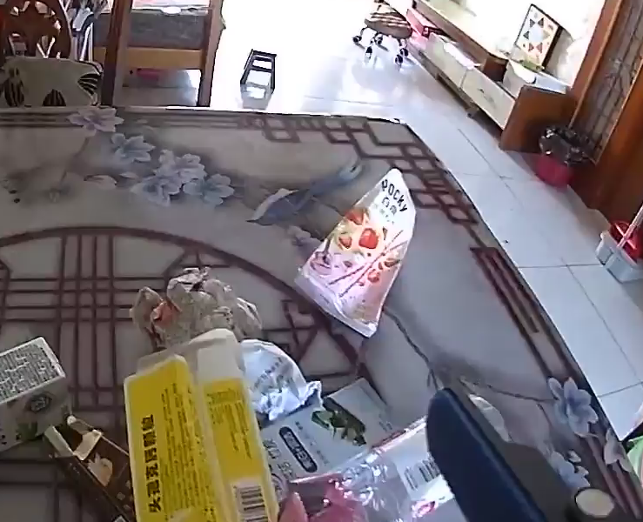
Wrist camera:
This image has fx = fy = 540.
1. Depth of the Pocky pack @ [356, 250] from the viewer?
Roughly 46.3 cm
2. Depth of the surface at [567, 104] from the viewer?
Roughly 258.0 cm
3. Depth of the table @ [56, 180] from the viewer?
Roughly 50.2 cm
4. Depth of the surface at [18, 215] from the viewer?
Roughly 45.2 cm
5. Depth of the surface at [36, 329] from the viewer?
Roughly 37.0 cm
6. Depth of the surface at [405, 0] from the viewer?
Roughly 348.2 cm
